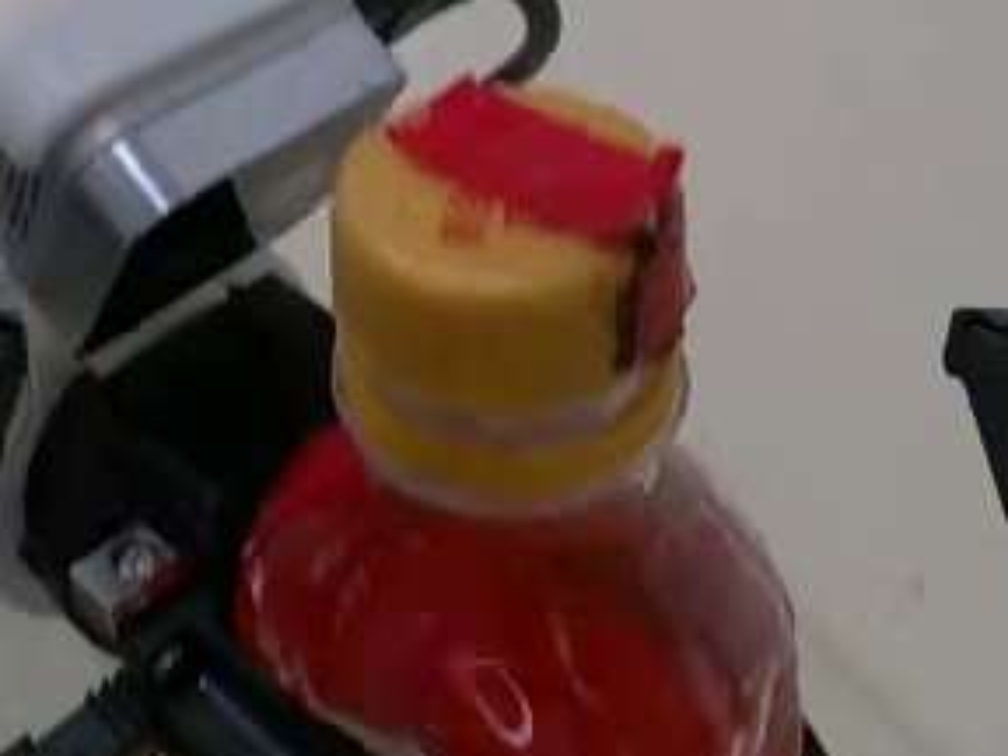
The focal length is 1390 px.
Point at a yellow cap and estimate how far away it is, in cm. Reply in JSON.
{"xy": [484, 376], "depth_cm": 10.4}
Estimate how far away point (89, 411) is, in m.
0.180
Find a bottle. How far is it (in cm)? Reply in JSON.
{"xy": [491, 579], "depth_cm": 12.3}
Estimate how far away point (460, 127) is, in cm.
11.1
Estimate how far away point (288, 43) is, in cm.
14.8
